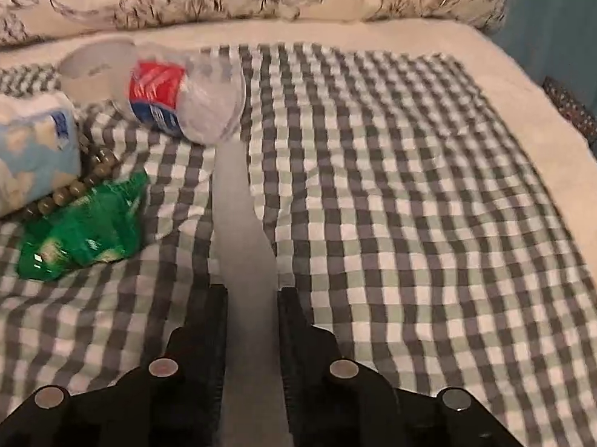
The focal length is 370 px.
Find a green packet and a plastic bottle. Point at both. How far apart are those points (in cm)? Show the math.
Green packet: pixel (92, 229), depth ≈ 19.1 cm
Plastic bottle: pixel (190, 95), depth ≈ 22.6 cm
Difference in the image plane ≈ 9.5 cm
Depth difference = 22.6 − 19.1 = 3.5 cm
Total distance = √(difference in the image plane² + depth difference²) = √(9.5² + 3.5²) = 10.1 cm
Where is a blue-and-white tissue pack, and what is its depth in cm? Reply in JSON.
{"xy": [25, 158], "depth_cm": 19.5}
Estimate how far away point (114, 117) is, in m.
0.29
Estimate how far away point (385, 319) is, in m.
0.17
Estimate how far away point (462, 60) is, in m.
0.38
